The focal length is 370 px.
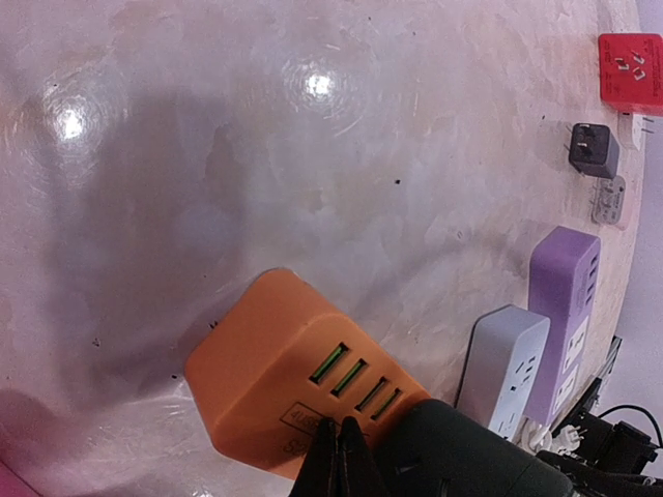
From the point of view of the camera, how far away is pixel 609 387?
0.555 meters

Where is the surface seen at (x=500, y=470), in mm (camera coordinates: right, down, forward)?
(47, 62, 82)

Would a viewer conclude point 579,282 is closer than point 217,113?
No

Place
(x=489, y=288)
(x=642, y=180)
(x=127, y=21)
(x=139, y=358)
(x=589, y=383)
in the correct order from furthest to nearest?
(x=589, y=383), (x=642, y=180), (x=489, y=288), (x=139, y=358), (x=127, y=21)

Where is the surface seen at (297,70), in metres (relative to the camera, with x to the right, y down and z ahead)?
(-0.010, -0.052, 0.098)

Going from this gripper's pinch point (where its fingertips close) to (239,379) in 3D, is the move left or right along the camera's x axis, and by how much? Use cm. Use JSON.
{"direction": "left", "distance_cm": 2.4}

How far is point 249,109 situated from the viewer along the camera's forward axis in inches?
3.67

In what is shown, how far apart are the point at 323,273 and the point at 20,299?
0.093 metres

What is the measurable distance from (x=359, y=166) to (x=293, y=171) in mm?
24

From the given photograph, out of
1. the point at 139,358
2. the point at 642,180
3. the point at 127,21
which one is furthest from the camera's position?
the point at 642,180

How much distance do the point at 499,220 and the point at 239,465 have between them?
0.161m

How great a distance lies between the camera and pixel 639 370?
48.7 cm

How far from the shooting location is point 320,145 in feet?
0.354

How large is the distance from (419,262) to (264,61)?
0.094 metres

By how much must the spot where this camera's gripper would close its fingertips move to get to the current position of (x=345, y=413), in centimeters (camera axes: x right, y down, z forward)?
(0.2, -0.5, 0.0)

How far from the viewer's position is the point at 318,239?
116 millimetres

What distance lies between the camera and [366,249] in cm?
12.7

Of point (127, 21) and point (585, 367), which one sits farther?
point (585, 367)

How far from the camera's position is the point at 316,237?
115 millimetres

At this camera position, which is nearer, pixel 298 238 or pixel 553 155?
pixel 298 238

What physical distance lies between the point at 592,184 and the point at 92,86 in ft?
1.035

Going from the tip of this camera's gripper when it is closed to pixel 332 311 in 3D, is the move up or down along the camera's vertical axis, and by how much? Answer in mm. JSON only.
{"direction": "up", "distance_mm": 36}

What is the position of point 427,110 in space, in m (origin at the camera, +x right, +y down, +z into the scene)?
(0.035, -0.052, 0.127)

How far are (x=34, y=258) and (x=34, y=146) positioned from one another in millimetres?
28

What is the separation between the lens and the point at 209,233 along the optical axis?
0.316 ft

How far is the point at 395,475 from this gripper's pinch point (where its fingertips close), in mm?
26

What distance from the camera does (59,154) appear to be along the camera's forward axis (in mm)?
70
